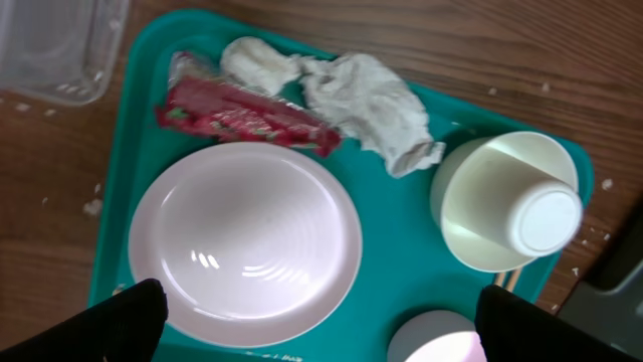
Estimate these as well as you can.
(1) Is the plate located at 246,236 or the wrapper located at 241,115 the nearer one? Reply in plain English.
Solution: In the comparison between the plate located at 246,236 and the wrapper located at 241,115, the closer to the camera is the wrapper.
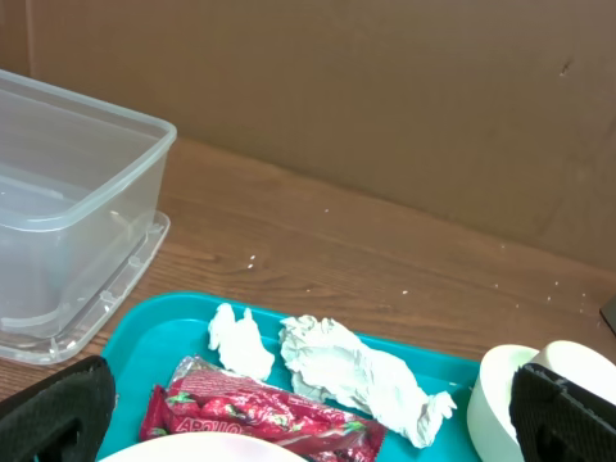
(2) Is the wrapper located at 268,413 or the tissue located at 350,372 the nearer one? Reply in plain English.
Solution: In the comparison between the wrapper located at 268,413 and the tissue located at 350,372, the closer to the camera is the wrapper.
